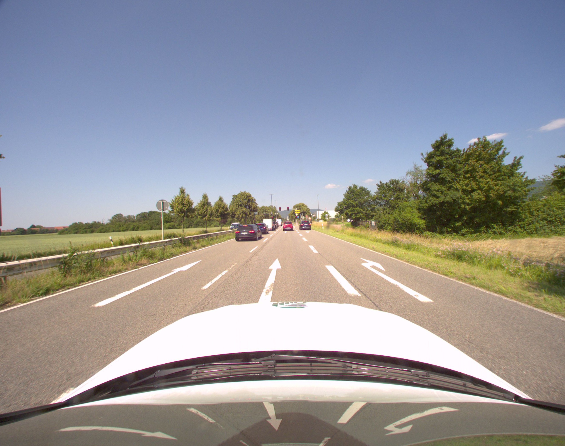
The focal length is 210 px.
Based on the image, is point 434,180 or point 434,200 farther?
point 434,180

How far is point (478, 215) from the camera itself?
70.6 ft

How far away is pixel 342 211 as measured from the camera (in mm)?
45259

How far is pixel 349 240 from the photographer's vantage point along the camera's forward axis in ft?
50.7

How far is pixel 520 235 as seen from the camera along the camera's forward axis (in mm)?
21078

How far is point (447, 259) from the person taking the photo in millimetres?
8121

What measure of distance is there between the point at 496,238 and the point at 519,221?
139 inches

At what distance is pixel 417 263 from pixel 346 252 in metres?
3.36

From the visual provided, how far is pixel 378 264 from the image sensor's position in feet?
24.2

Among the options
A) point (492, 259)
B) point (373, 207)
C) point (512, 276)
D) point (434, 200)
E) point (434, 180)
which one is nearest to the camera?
point (512, 276)

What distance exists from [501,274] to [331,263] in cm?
453

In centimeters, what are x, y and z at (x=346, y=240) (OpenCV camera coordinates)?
(451, 139, 1590)

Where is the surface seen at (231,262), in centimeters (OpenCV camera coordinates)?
(-217, 156, 829)

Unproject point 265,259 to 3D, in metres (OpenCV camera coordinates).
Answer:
(-0.89, 1.54, 8.83)

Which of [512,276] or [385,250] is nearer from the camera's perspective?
[512,276]

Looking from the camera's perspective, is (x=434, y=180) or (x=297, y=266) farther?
(x=434, y=180)

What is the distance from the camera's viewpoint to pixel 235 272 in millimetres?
6620

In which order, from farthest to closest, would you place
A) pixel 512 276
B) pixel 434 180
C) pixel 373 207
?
pixel 373 207
pixel 434 180
pixel 512 276

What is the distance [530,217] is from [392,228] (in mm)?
12935

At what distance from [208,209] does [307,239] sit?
137ft

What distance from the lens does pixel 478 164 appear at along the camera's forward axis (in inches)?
780

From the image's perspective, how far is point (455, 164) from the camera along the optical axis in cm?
2136

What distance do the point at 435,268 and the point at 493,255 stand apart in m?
2.43
